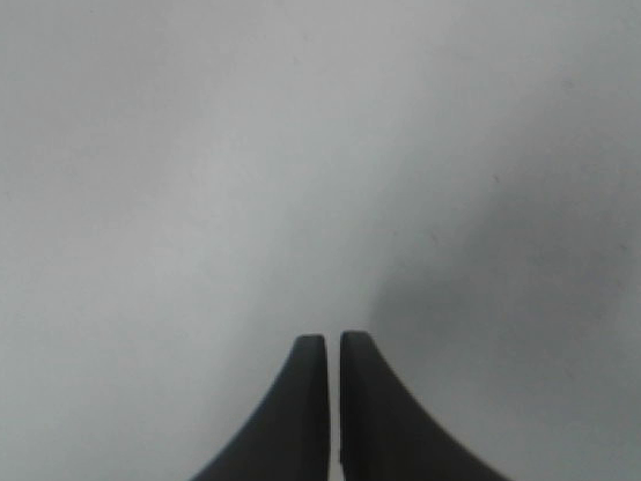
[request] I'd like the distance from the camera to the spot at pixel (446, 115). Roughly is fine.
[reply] 19 cm
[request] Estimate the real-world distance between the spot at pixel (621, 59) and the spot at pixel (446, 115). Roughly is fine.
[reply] 6 cm
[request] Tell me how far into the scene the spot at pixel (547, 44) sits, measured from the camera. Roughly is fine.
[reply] 18 cm
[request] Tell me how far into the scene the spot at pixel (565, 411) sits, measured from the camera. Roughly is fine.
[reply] 19 cm
